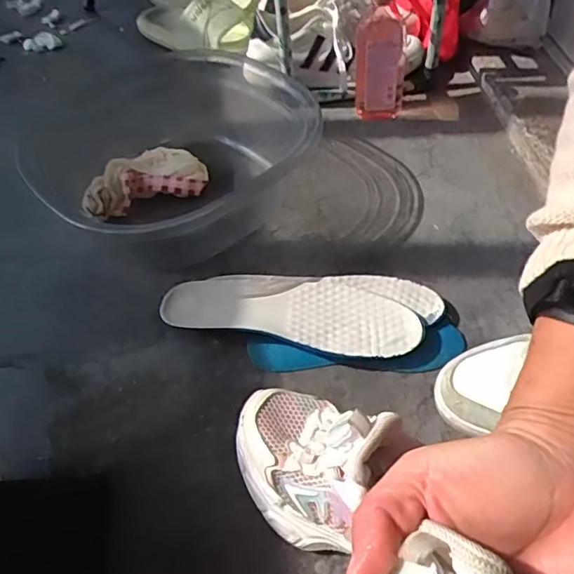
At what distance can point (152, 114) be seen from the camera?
75.5cm

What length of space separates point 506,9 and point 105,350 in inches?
25.58

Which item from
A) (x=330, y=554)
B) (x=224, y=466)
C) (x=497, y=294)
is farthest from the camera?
(x=497, y=294)

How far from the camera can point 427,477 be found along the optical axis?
0.218 m

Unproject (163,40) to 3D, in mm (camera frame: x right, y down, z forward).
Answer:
(-189, -376, 828)

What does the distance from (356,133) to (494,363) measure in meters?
0.386

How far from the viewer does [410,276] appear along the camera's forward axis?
1.790ft

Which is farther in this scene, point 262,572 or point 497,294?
point 497,294

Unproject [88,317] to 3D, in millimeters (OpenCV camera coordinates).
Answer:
(-199, 31, 545)

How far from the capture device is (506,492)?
0.210 metres

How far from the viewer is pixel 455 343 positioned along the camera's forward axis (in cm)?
49.2

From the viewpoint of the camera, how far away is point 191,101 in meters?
0.761

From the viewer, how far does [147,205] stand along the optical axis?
635mm

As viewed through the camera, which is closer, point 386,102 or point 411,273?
point 411,273

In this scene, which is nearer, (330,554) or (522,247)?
(330,554)

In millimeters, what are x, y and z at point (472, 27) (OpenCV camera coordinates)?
(260, -365, 763)

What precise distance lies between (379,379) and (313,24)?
1.593 feet

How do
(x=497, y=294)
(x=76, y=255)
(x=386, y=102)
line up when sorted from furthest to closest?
(x=386, y=102), (x=76, y=255), (x=497, y=294)

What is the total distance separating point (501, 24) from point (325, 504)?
65.9cm

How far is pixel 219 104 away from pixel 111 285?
13.61 inches

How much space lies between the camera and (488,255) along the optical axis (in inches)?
22.06

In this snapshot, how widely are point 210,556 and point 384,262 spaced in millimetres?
316

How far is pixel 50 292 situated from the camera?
56.9 cm
